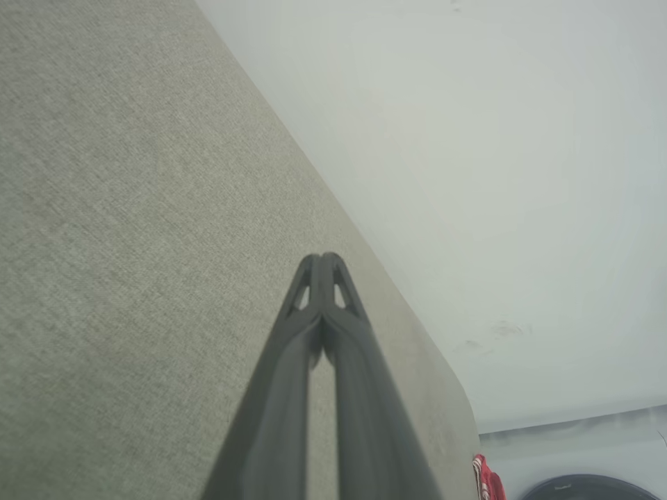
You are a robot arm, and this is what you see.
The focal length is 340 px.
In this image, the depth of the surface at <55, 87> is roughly 17.2 centimeters.
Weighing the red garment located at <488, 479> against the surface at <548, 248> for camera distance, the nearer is the red garment located at <488, 479>.
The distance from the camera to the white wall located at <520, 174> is 62.5 centimeters.
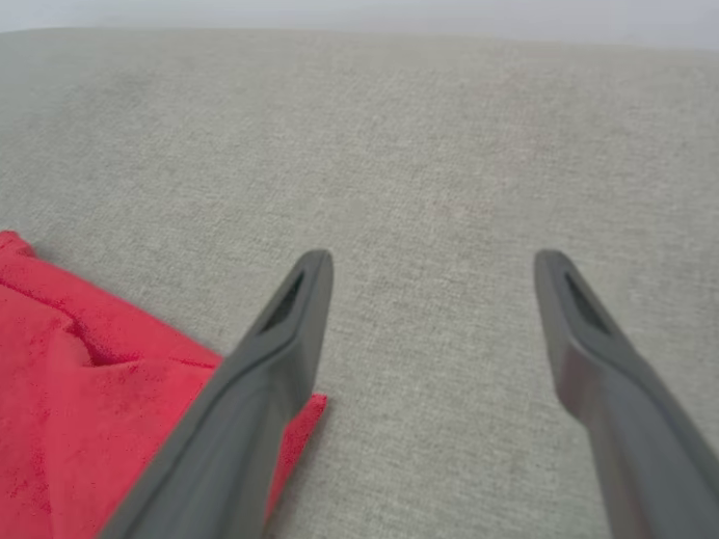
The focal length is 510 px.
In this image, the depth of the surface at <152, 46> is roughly 47.0 centimeters.
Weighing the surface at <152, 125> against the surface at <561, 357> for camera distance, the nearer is the surface at <561, 357>.
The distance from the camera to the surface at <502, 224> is 24.0 centimeters.
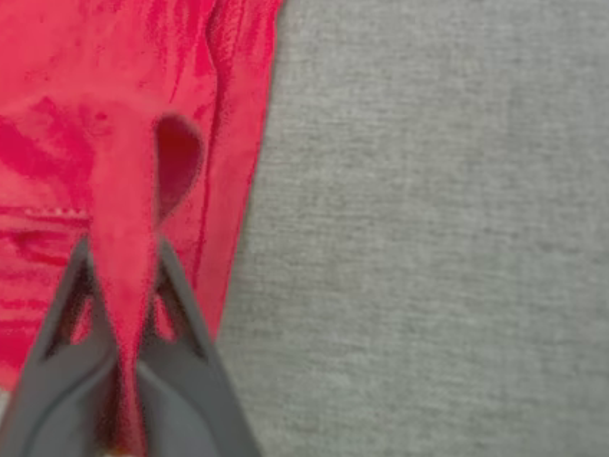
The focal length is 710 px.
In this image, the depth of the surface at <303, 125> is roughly 18.5 centimeters.
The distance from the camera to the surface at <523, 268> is 17.3 centimeters.
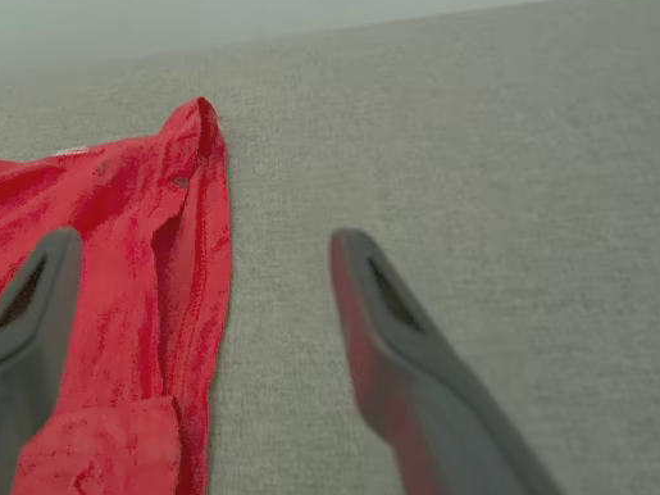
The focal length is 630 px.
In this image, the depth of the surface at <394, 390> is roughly 8.4 centimeters.
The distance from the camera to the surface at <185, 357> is 22.4 centimeters.
